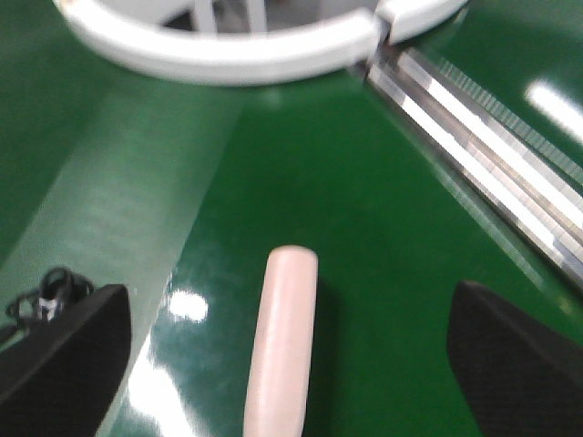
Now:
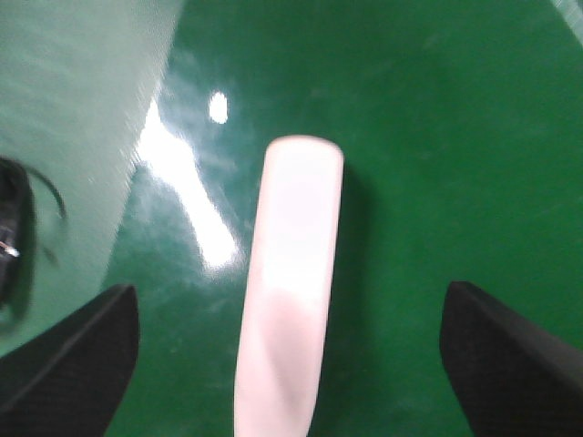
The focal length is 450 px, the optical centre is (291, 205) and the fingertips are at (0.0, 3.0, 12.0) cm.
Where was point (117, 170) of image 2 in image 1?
[155, 287]
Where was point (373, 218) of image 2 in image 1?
[341, 315]
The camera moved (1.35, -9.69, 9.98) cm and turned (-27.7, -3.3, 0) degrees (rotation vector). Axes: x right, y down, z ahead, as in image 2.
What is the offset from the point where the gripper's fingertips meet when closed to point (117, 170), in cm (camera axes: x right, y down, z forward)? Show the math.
In image 1: (155, 287)
Lens distortion: small
With the camera's turn undone = (155, 287) rotated by (27.7, 3.3, 0) degrees = (180, 65)
Shift in y = 65 - 170 = -105 px
Pixels from centre = 65 - 205 = -140 px
Depth = (focal length * move down - pixels from centre * move ahead) / shift = (450 * (-9.69) - (-140) * 9.98) / (-105) = (-4360.5 - (-1397.2)) / (-105) = -2963.3 / (-105) = 28.2 cm
Right of the camera = (x - centre x) * depth / focal length = (117 - 291) * 28.2 / 450 = -10.9 cm
Down from the camera = (y - centre y) * depth / focal length = (170 - 205) * 28.2 / 450 = -2.2 cm
Offset = (right, down, depth) - fingertips = (-10.9, -2.2, 28.2) - (0.0, 3.0, 12.0) = (-10.9, -5.2, 16.2) cm
Between the fingers? no
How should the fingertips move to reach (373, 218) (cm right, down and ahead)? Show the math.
In image 1: (341, 315)
Lens distortion: small
With the camera's turn undone = (341, 315) rotated by (27.7, 3.3, 0) degrees = (368, 93)
Shift in y = 93 - 218 = -125 px
Pixels from centre = 93 - 205 = -112 px
Depth = (focal length * move down - pixels from centre * move ahead) / shift = (450 * (-9.69) - (-112) * 9.98) / (-125) = (-4360.5 - (-1117.76)) / (-125) = -3242.74 / (-125) = 25.9 cm
Right of the camera = (x - centre x) * depth / focal length = (373 - 291) * 25.9 / 450 = 4.7 cm
Down from the camera = (y - centre y) * depth / focal length = (218 - 205) * 25.9 / 450 = 0.7 cm
Offset = (right, down, depth) - fingertips = (4.7, 0.7, 25.9) - (0.0, 3.0, 12.0) = (4.7, -2.3, 13.9) cm
Between the fingers? no
